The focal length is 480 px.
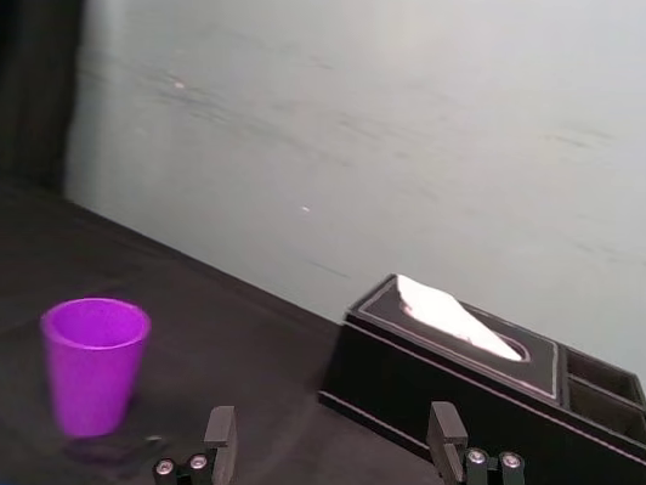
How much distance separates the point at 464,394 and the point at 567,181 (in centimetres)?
43.2

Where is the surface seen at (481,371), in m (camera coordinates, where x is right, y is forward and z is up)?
(0.118, 0.355, -0.096)

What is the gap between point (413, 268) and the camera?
30.74 inches

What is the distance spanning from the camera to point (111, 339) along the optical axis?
1.134 feet

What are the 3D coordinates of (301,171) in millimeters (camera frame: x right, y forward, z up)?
(-37, 833, 121)

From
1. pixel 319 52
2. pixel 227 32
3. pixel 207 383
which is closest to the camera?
pixel 207 383

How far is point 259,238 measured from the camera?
89.3cm

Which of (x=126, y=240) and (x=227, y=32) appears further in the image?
(x=227, y=32)

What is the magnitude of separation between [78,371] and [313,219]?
581 millimetres

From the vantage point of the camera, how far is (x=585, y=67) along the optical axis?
2.093 ft

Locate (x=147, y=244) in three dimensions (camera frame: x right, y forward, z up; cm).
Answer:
(-23.6, 63.3, -0.3)

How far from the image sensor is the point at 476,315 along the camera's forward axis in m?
0.45

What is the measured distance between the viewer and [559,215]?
681 millimetres

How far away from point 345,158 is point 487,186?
226 mm

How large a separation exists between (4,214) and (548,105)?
0.73 meters

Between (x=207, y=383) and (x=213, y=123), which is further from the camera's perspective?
(x=213, y=123)

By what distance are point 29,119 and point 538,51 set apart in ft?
2.90

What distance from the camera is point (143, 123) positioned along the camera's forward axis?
0.96 meters

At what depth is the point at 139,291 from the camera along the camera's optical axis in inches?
20.33

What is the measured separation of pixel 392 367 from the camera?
0.38 metres

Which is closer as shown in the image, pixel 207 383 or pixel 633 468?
pixel 633 468

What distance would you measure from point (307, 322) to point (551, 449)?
0.28 meters

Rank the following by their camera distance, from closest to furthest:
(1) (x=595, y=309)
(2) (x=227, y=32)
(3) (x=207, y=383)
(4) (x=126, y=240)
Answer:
(3) (x=207, y=383) < (4) (x=126, y=240) < (1) (x=595, y=309) < (2) (x=227, y=32)
